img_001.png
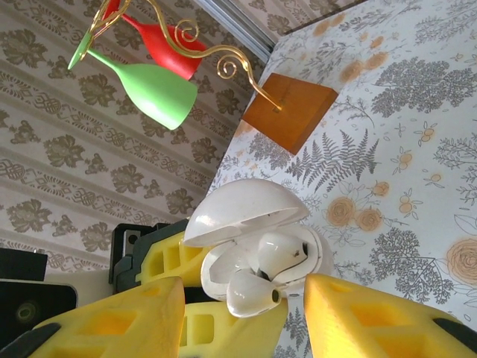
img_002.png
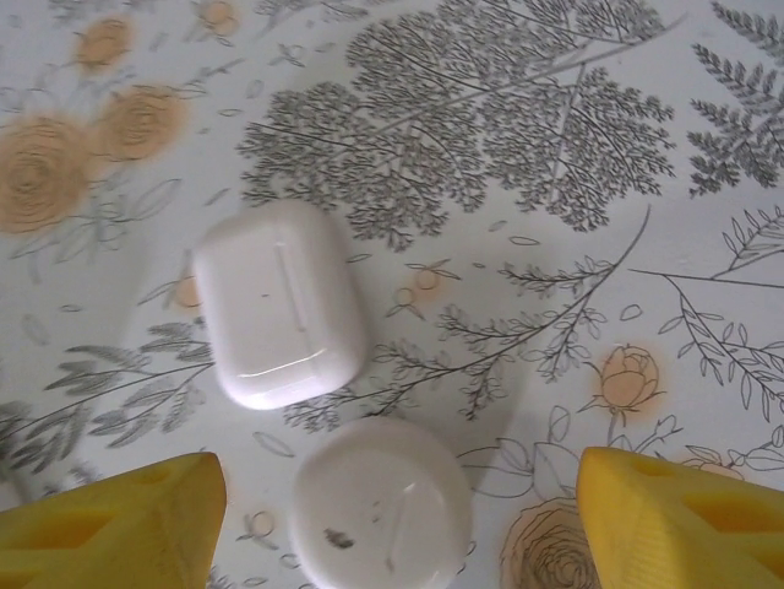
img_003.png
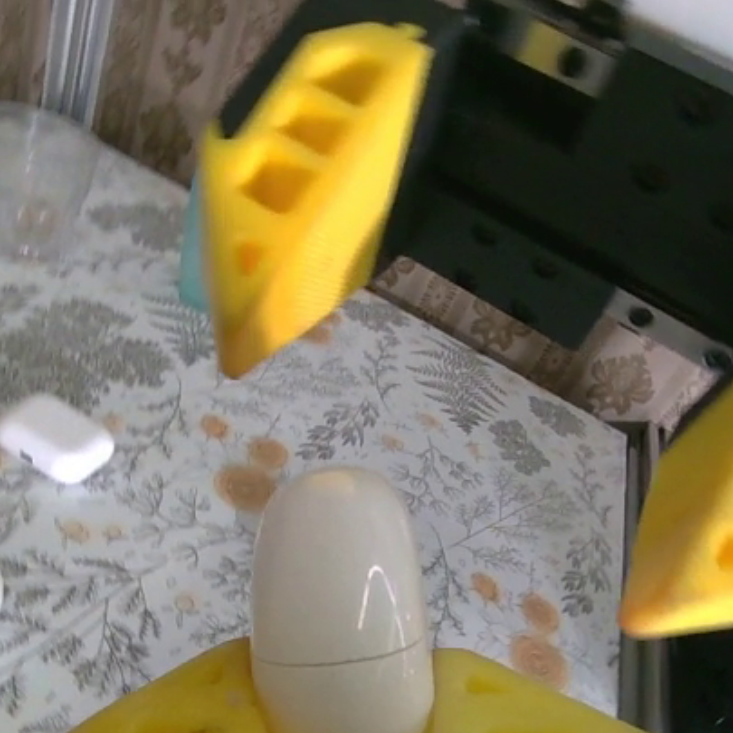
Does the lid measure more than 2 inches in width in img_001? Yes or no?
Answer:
no
